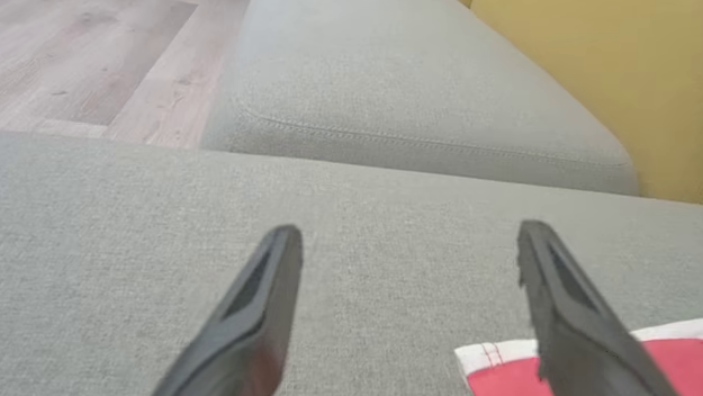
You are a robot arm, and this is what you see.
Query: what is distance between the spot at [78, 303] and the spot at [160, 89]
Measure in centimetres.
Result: 128.5 centimetres.
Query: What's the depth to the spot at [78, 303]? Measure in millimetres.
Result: 276 millimetres.
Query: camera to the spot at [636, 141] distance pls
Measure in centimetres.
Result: 76.7 centimetres.
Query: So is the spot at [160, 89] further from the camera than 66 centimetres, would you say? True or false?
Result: True.
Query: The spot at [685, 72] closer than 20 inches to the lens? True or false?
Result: False.
